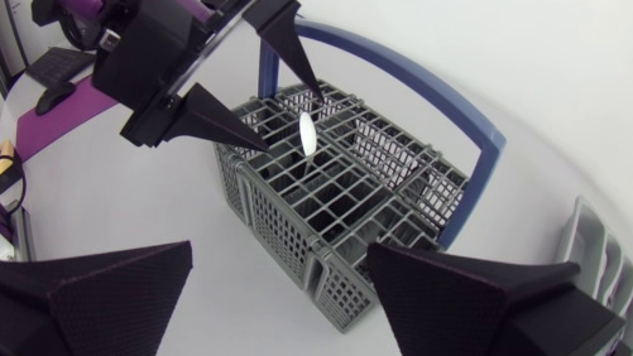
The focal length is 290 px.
### Estimate the camera's range to the basket seen at (332, 202).
around 8.1 in

### Which one is more distant from the lens: the utensil seen at (306, 133) or the point at (99, 160)?
the point at (99, 160)

### Does the point at (97, 3) lie farther from the camera than the point at (397, 193)?
no

### Find the distance between the point at (274, 215) and the camera.
around 8.8 in

### What's the camera's distance to the point at (355, 134)?
around 10.4 in

### How far does the basket seen at (332, 202) sit from the utensil seen at (306, 133)?
around 2.3 in

